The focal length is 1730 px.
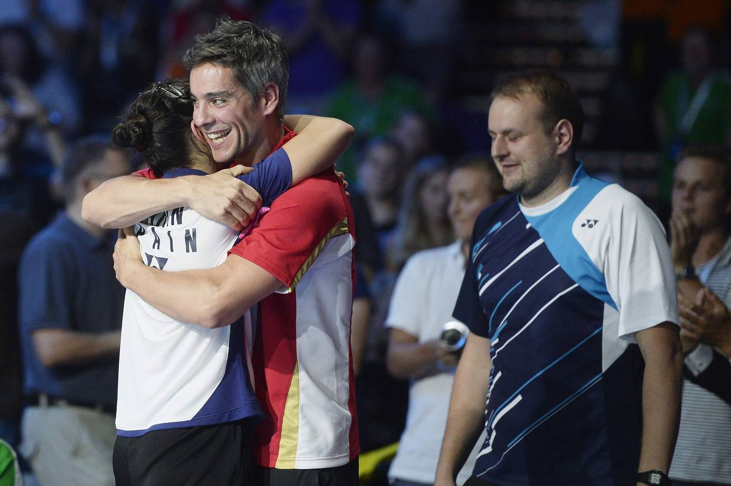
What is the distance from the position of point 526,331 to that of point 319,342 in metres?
0.75

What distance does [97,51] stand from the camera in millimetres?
15891

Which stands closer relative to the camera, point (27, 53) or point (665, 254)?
point (665, 254)

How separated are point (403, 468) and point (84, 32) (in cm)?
939

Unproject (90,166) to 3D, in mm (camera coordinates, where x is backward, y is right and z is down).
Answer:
(-9117, -1450, -403)

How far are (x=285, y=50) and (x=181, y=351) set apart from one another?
1016mm

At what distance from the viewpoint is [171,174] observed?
486cm

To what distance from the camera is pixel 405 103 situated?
597 inches

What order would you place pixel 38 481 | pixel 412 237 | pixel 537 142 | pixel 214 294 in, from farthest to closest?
pixel 412 237
pixel 38 481
pixel 537 142
pixel 214 294

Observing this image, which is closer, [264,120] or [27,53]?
[264,120]

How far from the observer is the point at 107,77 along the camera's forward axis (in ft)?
51.1

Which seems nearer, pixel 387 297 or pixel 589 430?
pixel 589 430

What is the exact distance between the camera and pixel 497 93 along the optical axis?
5605 mm

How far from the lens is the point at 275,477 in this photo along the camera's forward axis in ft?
15.3

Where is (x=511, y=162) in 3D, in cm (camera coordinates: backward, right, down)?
(-546, 46, -25)

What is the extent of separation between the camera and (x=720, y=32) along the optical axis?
15.2m

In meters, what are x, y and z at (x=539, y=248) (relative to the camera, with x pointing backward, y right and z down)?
(-5.27, 0.53, 0.02)

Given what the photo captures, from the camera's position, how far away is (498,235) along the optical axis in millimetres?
5625

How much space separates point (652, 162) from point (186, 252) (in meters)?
11.1

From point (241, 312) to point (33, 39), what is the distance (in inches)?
438

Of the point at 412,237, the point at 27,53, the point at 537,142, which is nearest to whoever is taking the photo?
the point at 537,142

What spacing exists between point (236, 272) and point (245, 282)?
1.5 inches

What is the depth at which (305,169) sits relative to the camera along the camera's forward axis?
15.6ft
